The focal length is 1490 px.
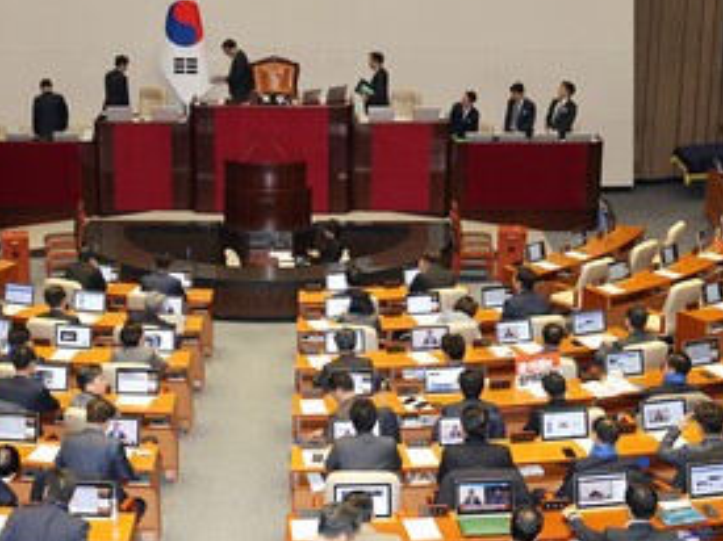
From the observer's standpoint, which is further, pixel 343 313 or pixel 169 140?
pixel 169 140

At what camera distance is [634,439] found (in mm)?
11649

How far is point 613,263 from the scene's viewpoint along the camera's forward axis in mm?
18947

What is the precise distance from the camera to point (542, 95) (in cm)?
2458

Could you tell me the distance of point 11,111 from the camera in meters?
24.1

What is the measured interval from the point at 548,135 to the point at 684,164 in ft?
11.1

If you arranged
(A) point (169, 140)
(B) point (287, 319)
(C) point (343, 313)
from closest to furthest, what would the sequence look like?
(C) point (343, 313)
(B) point (287, 319)
(A) point (169, 140)

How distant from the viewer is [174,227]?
67.9 ft

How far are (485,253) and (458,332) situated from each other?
18.7 ft

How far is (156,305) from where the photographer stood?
49.1 ft

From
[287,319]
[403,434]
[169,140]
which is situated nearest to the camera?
[403,434]

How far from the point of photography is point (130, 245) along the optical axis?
65.1 feet

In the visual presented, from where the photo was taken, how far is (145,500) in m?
11.1

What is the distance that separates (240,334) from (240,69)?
622cm

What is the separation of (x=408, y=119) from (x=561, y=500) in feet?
39.1

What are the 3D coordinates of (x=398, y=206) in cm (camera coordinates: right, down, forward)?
(53, -93, 2167)

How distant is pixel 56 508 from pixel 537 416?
442 cm

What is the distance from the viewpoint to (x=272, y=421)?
47.1ft

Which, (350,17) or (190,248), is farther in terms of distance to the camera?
(350,17)

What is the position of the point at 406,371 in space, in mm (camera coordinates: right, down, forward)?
(404, 925, 13657)

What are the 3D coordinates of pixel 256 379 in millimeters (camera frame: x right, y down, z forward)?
(-1107, 1147, 15612)

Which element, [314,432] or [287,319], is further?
[287,319]

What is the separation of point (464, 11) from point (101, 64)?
5.95m
